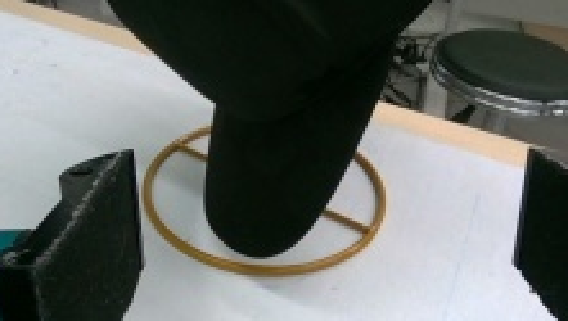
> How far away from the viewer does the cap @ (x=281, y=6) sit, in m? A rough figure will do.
0.21 metres
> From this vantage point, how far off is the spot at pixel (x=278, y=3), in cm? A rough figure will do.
21 centimetres
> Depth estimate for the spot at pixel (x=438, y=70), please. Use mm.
1129 millimetres
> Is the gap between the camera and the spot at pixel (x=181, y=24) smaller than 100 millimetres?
no
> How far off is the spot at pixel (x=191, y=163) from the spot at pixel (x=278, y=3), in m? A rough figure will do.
0.19 metres
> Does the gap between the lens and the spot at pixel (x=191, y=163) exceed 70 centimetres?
no
